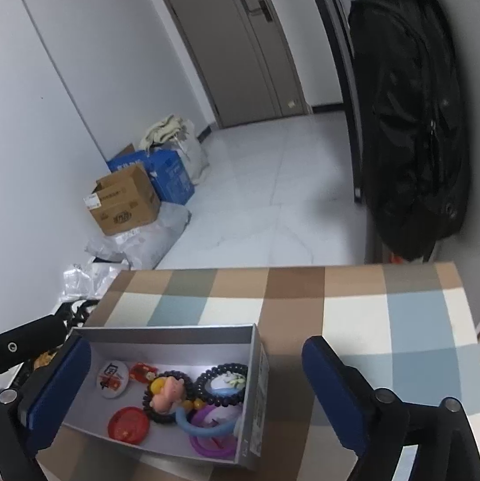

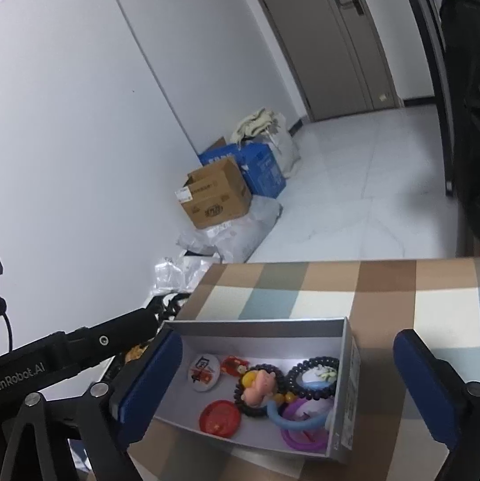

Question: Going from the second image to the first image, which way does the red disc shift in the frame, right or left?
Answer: Left.

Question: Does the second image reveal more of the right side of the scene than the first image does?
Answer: No.

